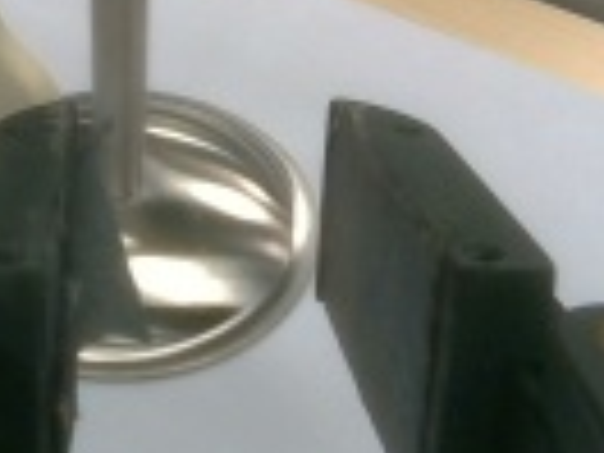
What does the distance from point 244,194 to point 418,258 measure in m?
0.295

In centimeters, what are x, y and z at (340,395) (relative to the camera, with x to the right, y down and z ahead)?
(1.1, 5.3, 32.9)

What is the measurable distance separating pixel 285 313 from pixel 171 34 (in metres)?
0.163

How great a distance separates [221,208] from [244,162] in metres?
0.028

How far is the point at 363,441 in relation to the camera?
319 millimetres

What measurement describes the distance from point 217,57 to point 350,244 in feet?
1.151

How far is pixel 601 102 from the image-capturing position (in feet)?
1.487

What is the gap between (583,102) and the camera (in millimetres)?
452

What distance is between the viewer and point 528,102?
0.447m

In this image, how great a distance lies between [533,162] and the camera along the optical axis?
421 millimetres

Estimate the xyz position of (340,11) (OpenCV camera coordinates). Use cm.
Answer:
(1.8, -10.3, 47.7)

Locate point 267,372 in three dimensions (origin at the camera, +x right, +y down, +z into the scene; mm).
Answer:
(-12, 47, 331)

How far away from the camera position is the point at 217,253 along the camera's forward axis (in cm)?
35.4

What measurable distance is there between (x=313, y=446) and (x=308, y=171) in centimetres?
12.1

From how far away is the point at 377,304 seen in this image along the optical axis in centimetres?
9.3

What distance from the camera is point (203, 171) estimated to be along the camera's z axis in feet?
1.239

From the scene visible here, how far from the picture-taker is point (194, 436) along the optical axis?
310 mm
